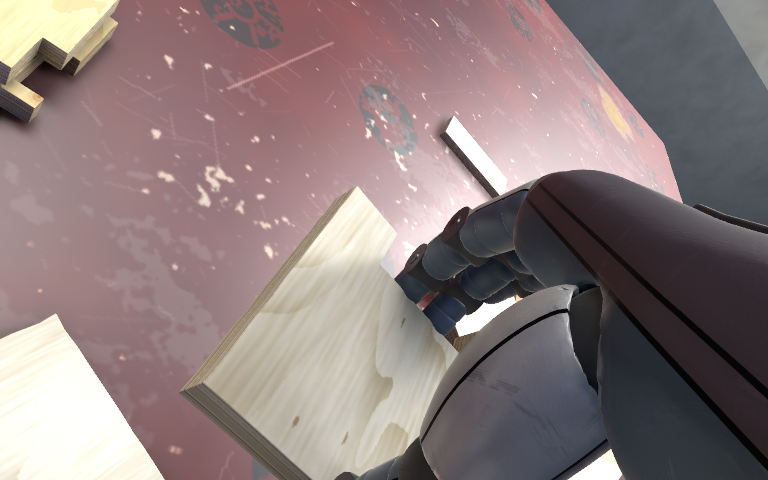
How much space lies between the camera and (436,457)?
3.29 inches

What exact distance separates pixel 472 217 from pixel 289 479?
0.267 ft

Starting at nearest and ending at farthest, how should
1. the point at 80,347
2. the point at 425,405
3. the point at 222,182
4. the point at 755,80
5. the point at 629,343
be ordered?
the point at 629,343
the point at 425,405
the point at 80,347
the point at 222,182
the point at 755,80

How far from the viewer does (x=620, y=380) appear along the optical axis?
6.2cm

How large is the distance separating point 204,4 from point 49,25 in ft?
0.396

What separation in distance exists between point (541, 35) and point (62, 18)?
73.2 cm

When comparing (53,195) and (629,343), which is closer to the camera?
(629,343)

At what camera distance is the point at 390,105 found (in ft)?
1.378

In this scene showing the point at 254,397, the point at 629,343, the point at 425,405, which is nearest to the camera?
the point at 629,343

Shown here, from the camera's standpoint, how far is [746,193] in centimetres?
236.4

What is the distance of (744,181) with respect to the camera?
90.88 inches

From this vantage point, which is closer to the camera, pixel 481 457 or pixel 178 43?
pixel 481 457

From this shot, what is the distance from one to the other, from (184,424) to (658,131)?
2352 mm

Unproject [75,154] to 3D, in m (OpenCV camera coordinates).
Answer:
(-0.136, -0.038, 0.226)

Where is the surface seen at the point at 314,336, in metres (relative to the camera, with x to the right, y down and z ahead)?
(-0.018, 0.026, 0.136)

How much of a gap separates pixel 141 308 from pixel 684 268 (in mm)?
212

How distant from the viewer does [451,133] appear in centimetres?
45.5

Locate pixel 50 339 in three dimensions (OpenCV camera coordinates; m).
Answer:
(-0.118, 0.035, 0.182)

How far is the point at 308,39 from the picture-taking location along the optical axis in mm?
379

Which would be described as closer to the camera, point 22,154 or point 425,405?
point 425,405

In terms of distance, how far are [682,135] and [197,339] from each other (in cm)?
238.5

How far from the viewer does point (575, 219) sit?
0.090 meters

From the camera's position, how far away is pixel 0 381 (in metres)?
0.168
